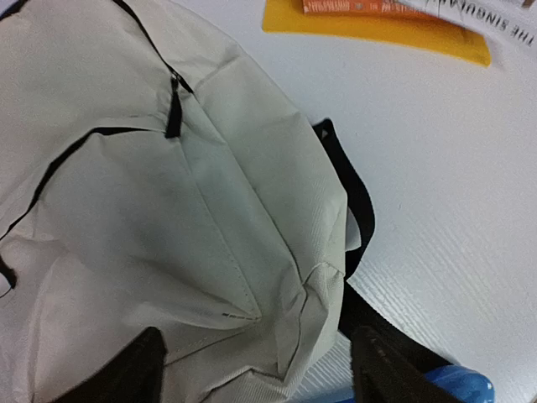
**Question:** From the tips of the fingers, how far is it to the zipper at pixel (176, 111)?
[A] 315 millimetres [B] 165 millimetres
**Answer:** [B]

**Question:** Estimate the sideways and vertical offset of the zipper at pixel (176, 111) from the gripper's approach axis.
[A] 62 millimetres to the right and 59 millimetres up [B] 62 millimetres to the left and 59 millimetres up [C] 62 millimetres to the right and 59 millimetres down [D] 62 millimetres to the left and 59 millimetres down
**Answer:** [B]

